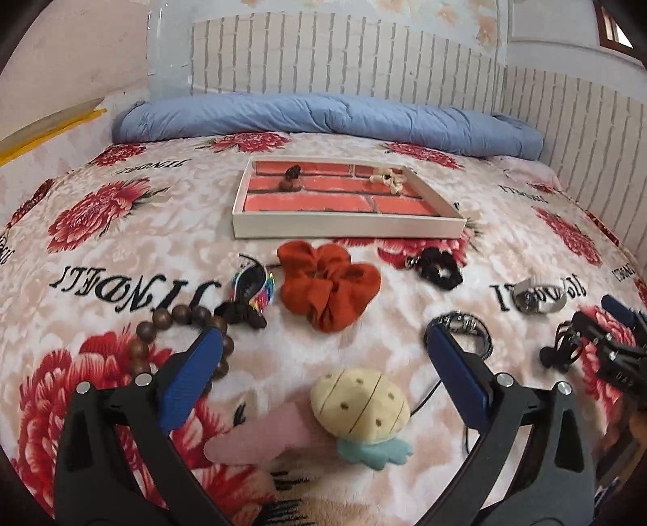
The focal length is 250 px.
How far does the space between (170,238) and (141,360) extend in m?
0.188

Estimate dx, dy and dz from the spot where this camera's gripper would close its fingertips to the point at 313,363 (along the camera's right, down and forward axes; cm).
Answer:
(-0.7, 4.7, 5.1)

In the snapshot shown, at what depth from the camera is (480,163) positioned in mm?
838

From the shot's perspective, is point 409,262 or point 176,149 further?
point 176,149

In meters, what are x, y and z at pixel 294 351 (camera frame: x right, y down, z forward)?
(-0.023, 0.074, 0.190)

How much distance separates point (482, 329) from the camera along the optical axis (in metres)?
0.199

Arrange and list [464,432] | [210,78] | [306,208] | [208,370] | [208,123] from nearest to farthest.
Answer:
[208,370]
[464,432]
[306,208]
[208,123]
[210,78]

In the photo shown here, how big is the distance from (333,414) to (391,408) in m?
0.033

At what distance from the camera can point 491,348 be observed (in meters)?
0.183

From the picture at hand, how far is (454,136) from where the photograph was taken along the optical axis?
32.57 inches

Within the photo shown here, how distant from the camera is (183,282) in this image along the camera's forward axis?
23.2 cm

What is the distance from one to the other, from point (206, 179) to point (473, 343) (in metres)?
0.512

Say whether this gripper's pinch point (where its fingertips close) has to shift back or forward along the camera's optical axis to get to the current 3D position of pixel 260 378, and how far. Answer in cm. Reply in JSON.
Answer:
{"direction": "forward", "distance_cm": 3.5}

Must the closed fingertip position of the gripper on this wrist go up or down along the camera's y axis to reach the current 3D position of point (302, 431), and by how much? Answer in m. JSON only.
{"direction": "down", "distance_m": 0.064}

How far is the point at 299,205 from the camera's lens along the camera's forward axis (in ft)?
1.211

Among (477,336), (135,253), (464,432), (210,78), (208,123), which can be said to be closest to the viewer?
(464,432)

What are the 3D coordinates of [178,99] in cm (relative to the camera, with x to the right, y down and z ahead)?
(-61.9, -67.5, 77.6)

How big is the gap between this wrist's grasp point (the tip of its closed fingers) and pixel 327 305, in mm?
66

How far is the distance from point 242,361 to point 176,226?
0.766ft

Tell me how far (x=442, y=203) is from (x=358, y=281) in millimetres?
285

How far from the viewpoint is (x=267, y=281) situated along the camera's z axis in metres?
0.227

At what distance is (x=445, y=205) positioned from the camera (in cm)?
38.6

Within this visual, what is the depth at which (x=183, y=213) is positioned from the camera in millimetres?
337

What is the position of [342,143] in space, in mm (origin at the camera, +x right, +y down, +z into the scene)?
(61, -362, 738)

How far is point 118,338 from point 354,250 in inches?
10.95

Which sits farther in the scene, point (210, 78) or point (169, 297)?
point (210, 78)

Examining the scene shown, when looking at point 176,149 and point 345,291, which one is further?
point 176,149
